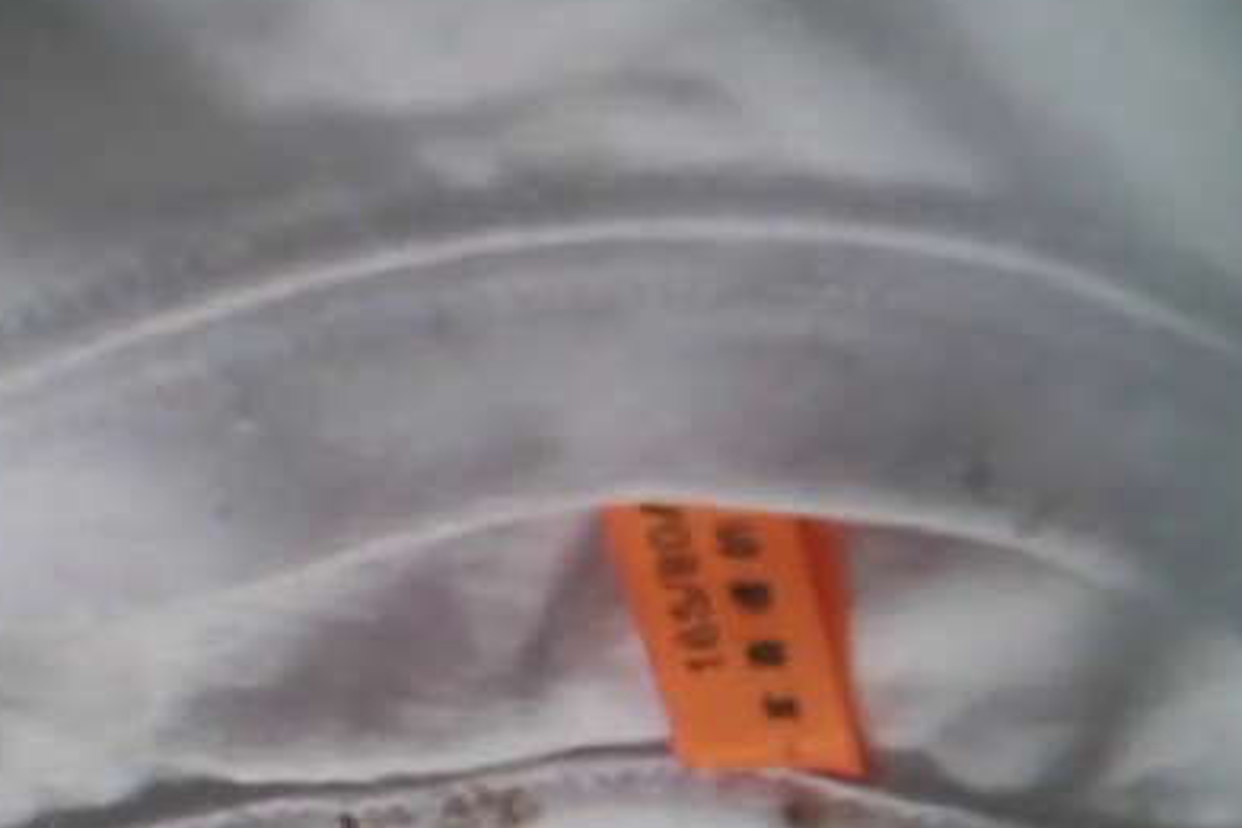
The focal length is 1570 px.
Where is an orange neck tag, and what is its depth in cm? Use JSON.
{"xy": [737, 638], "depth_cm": 11.9}
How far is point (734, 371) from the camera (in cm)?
11.1
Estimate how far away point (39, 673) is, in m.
0.13
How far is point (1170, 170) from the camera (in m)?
0.10
